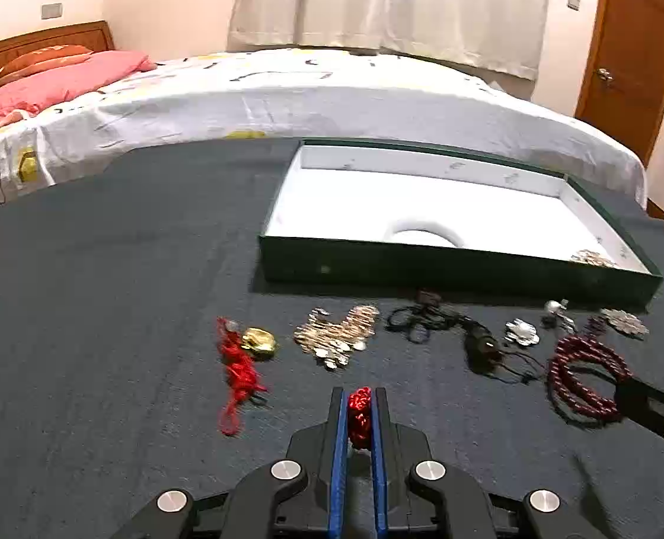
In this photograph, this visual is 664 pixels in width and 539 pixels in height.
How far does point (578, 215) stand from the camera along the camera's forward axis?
35.6cm

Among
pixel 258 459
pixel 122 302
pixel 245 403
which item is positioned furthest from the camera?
pixel 122 302

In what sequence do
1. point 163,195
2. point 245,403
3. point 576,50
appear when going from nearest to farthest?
point 245,403 < point 163,195 < point 576,50

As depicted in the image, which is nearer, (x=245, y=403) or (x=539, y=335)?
(x=245, y=403)

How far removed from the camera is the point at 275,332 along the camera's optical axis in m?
0.205

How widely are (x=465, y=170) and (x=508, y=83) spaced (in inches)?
73.91

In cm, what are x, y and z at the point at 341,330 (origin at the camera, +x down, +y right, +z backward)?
(3.5, 0.5, -20.5)

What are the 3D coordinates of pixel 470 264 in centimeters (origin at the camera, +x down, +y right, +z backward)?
(-0.4, 8.8, -22.3)

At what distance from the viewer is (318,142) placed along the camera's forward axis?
38.8 cm

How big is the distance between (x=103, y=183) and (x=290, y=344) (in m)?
0.365

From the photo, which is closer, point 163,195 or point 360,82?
point 163,195

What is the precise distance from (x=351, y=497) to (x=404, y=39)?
2021 mm

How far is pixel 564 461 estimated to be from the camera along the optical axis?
0.136 meters

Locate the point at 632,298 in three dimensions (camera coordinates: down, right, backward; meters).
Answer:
(0.017, 0.252, -0.232)

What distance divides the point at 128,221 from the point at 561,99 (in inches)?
94.29

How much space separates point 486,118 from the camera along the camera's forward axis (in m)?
0.573

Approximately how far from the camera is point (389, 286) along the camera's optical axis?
238 millimetres

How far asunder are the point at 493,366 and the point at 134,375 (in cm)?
20.2

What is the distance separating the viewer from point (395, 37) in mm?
1633

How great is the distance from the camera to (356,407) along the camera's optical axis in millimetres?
117

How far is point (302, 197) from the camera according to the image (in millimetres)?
341

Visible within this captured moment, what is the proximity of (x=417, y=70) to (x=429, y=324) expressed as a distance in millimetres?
1111

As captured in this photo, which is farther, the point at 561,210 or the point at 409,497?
the point at 561,210
